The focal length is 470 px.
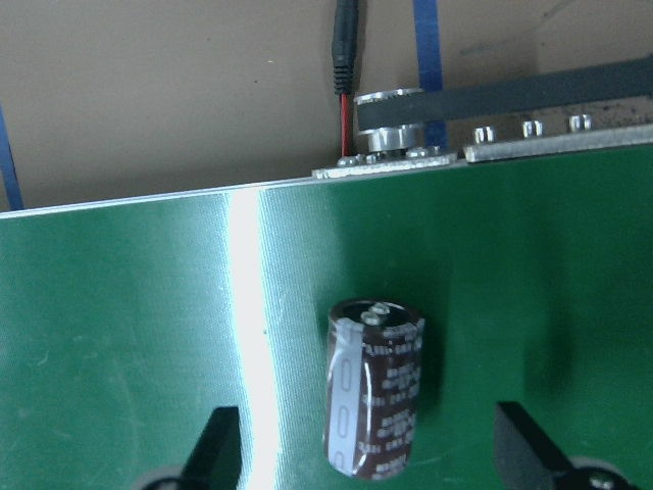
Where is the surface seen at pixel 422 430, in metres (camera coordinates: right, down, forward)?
(0.034, 0.070, 0.176)

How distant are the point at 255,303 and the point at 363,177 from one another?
0.211 feet

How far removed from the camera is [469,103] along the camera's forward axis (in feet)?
0.526

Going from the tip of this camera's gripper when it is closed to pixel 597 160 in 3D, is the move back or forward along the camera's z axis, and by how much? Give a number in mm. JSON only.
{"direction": "back", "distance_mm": 18}

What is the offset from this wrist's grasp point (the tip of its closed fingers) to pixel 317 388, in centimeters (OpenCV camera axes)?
(-1.7, -0.3, 2.3)

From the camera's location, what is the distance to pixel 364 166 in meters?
0.160

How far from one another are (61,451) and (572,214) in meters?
0.241

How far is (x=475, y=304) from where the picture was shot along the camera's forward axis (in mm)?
161

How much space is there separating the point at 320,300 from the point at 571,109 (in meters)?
0.109

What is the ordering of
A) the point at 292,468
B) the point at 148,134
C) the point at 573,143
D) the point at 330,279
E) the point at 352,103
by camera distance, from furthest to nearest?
1. the point at 148,134
2. the point at 352,103
3. the point at 292,468
4. the point at 330,279
5. the point at 573,143

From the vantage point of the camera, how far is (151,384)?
0.201 m

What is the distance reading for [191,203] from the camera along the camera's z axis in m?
0.178

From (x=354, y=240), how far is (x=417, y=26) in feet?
0.355

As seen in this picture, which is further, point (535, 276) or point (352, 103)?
point (352, 103)

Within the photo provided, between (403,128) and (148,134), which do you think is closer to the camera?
(403,128)

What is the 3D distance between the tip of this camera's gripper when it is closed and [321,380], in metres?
0.027

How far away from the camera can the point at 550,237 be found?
0.150m

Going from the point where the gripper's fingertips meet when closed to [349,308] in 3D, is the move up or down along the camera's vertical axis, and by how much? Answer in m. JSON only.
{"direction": "up", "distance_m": 0.037}

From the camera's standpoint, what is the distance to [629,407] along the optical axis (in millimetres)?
156

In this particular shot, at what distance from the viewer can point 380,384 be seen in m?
0.147

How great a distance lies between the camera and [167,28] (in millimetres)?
235

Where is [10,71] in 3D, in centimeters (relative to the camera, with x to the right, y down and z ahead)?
(-18.0, -9.5, 26.1)

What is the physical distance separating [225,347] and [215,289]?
0.96 inches

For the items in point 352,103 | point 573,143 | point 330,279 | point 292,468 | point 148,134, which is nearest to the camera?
point 573,143

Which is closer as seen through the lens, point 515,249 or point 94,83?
point 515,249

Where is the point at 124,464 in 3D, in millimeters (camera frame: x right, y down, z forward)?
(-94, 101, 213)
